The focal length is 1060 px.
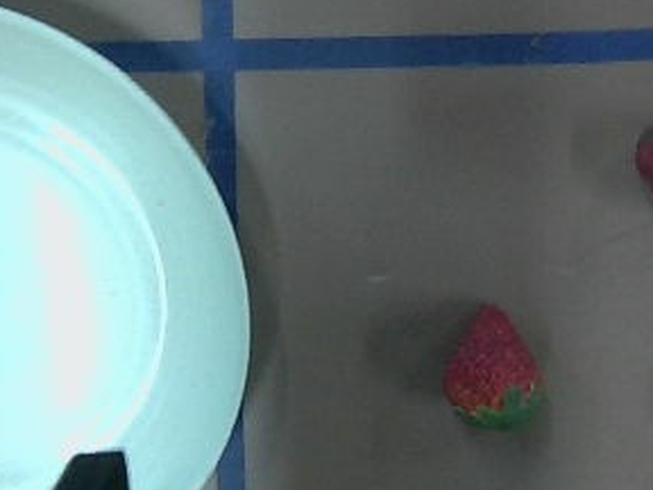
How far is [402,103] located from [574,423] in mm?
123

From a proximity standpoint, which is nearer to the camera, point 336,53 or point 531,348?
point 336,53

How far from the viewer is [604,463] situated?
361 millimetres

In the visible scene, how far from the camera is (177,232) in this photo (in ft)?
1.083

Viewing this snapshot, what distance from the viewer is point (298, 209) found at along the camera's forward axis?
13.40 inches

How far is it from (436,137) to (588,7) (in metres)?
0.061

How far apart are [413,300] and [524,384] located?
0.152ft

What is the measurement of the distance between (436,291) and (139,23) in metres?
0.126

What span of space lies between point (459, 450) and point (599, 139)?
115mm

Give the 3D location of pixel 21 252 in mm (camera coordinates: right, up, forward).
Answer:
(-96, -2, 341)

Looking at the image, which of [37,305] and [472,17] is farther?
[37,305]

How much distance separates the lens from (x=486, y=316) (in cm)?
34.2

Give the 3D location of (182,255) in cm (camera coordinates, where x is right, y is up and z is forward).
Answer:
(-4.5, -0.3, 33.3)

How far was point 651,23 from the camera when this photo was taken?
32.3cm

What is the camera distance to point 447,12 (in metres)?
0.324

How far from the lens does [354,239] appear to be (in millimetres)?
343

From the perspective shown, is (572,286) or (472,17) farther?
(572,286)

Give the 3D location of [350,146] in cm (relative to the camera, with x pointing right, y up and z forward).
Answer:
(0.8, 3.1, 33.5)

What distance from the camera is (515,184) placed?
33.7 cm

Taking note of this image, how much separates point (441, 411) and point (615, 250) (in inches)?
3.11

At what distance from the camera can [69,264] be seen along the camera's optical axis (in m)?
0.341
